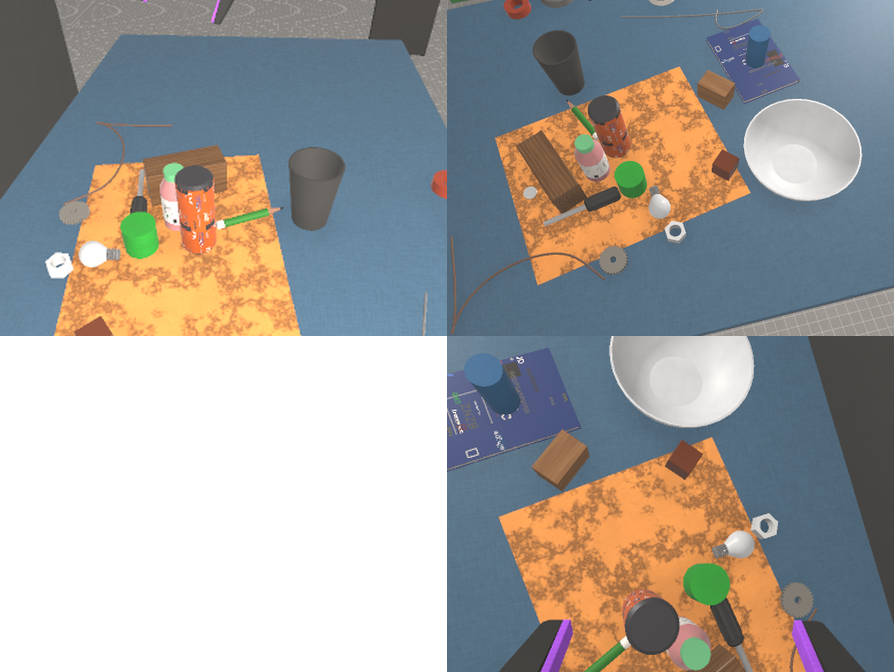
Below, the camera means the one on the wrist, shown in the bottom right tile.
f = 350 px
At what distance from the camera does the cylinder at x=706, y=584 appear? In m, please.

about 0.437 meters

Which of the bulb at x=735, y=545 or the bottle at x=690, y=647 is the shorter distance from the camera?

the bottle

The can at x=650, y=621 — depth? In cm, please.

about 33.5 centimeters

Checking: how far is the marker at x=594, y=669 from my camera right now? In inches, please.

about 17.0 inches

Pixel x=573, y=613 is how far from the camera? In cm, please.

about 45.2 centimeters

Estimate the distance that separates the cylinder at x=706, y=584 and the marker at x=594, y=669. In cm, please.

about 17.3 centimeters

